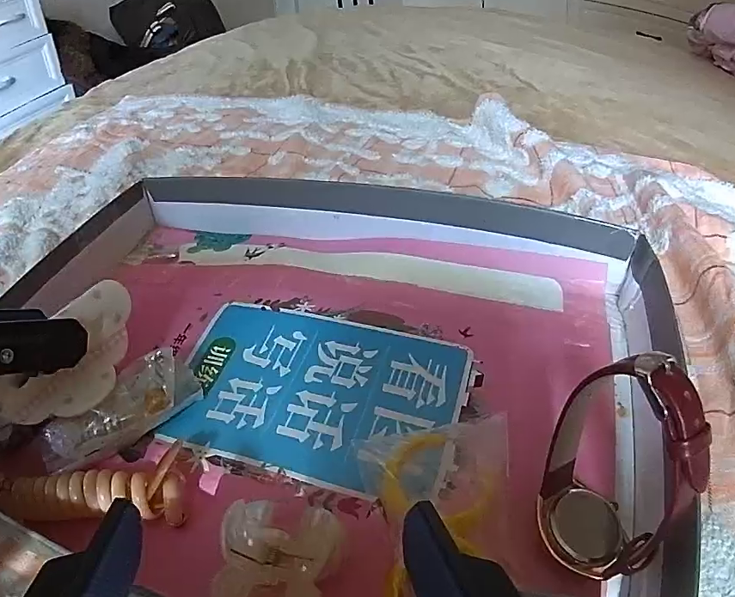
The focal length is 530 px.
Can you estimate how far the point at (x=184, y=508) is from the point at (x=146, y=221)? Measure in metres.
I get 0.216 m.

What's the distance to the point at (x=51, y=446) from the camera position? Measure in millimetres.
The depth is 173 mm.

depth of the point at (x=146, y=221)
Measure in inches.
It's 12.7 in away.

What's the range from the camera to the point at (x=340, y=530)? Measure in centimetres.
Maybe 15.1 cm.

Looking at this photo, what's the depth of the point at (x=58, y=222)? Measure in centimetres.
The point at (x=58, y=222) sits about 35.4 cm away.

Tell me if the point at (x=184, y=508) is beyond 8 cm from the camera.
yep

